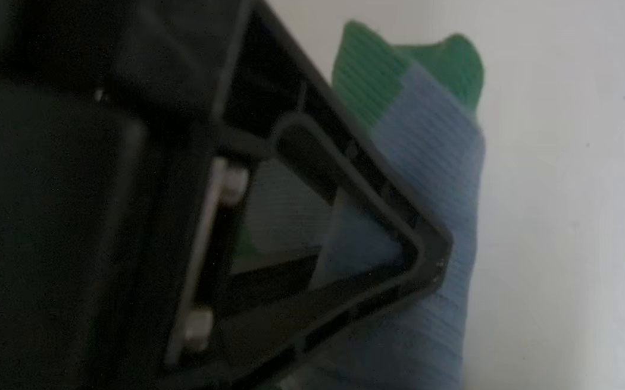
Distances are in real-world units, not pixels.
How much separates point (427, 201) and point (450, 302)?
2.9 centimetres

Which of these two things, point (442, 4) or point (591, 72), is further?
point (442, 4)

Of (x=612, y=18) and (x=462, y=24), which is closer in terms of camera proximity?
(x=612, y=18)

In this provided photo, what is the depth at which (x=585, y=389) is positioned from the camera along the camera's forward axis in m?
0.10

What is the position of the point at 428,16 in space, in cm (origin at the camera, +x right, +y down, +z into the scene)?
(4.0, -5.5, 13.0)

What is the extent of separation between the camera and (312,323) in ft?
0.25

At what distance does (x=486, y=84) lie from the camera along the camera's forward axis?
0.12 m

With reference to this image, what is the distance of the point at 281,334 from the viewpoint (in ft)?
0.24

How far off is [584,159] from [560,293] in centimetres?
3.8

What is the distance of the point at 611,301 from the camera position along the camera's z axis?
10.0 centimetres

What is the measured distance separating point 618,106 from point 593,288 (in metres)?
0.05

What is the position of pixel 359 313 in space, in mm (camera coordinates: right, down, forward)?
(11, 26, 90)

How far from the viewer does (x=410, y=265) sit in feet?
0.31

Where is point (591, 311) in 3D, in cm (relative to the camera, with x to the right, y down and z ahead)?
(8.2, 3.2, 10.2)

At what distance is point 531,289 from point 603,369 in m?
0.03

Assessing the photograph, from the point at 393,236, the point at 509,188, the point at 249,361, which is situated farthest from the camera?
the point at 509,188

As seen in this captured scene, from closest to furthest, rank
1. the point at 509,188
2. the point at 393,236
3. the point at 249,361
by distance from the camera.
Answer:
the point at 249,361
the point at 393,236
the point at 509,188

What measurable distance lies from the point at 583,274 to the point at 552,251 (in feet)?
0.04

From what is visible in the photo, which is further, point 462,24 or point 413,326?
point 462,24

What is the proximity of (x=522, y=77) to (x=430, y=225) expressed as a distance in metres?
0.06

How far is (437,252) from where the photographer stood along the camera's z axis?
0.323ft

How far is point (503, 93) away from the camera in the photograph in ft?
0.38

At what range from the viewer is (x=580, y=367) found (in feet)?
0.34
